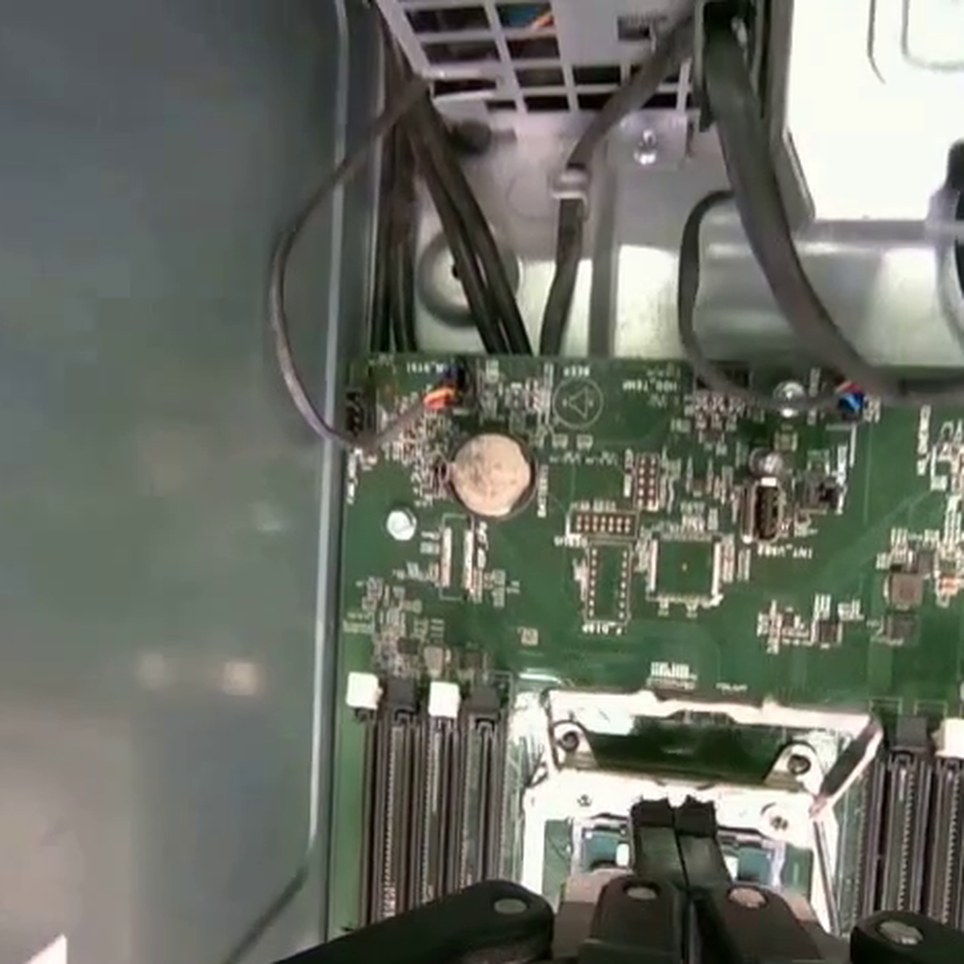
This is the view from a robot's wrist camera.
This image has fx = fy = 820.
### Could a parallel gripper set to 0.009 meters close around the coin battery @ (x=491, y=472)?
no

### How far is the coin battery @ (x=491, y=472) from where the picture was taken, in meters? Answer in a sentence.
The coin battery @ (x=491, y=472) has a depth from the camera of 0.201 meters.

